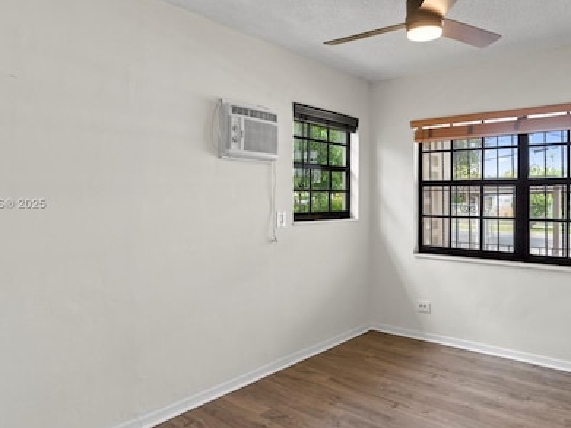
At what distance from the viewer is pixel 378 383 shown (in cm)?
324

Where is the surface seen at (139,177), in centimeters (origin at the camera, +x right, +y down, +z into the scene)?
(-87, -22, 273)

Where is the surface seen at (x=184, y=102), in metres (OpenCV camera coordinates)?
(-0.65, -0.73, 2.93)

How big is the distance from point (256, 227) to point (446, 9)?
2027 mm

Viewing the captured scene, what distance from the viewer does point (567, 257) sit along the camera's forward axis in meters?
3.40

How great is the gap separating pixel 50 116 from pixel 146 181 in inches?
24.4

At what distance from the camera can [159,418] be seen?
111 inches

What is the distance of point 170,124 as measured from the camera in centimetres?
287

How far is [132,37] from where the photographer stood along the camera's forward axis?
8.76 feet

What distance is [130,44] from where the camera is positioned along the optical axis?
8.74ft

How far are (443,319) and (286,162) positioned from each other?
6.87 ft

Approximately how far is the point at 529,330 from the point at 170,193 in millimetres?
3071

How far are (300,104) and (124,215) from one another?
1.78 meters

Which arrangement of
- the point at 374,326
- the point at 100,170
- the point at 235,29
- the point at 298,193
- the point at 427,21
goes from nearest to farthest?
the point at 427,21, the point at 100,170, the point at 235,29, the point at 298,193, the point at 374,326

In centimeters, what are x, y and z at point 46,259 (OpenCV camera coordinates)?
(-122, 23, 237)

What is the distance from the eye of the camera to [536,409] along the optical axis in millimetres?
2734

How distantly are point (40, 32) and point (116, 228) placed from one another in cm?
108

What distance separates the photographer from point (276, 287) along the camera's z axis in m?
3.59

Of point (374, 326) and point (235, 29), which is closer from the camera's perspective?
point (235, 29)

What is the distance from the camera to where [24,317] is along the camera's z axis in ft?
7.58

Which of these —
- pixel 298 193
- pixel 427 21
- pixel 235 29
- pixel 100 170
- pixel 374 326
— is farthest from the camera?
pixel 374 326

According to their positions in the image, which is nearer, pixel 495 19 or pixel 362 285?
pixel 495 19

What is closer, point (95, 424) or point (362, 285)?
point (95, 424)
